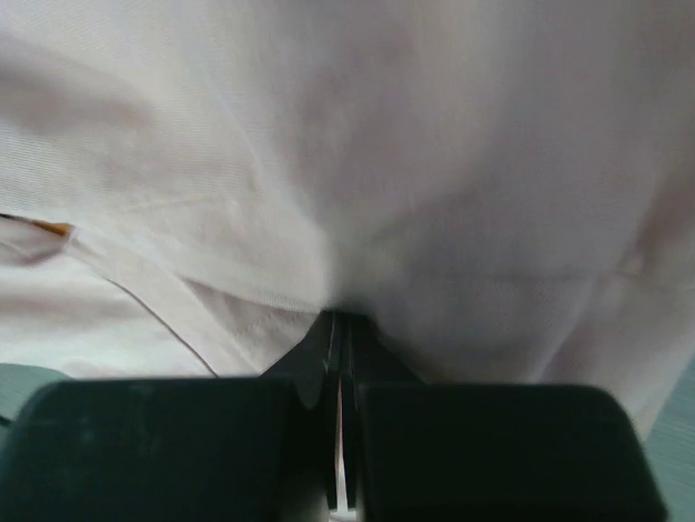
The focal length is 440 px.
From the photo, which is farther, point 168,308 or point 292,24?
point 168,308

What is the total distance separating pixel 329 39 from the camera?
0.090 m

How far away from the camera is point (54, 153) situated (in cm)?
12.1

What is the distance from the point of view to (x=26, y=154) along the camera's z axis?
0.398 ft

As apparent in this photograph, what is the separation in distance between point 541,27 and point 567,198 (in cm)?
3.6

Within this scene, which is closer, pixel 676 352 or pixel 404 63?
pixel 404 63

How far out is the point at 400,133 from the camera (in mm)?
100

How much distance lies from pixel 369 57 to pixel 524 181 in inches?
1.72

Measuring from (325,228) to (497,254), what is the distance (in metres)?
0.045

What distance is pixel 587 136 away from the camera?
0.091m

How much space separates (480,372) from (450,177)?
6.1 cm

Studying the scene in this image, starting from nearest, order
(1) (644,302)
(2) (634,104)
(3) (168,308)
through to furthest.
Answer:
(2) (634,104) → (1) (644,302) → (3) (168,308)

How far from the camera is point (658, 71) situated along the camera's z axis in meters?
0.083

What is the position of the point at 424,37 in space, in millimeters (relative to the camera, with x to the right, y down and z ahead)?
(16, -46, 88)

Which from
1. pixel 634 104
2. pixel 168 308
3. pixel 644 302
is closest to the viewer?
pixel 634 104

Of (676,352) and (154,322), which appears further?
(154,322)

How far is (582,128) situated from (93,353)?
0.226 metres

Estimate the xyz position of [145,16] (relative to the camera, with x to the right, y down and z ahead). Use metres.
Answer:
(-0.046, -0.056, 0.098)

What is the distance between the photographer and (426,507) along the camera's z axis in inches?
1.16

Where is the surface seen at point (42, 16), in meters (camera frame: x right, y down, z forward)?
(-0.077, -0.062, 0.109)

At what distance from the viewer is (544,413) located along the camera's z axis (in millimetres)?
33

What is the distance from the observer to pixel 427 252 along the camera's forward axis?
4.43 inches

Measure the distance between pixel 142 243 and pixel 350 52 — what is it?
0.086 metres
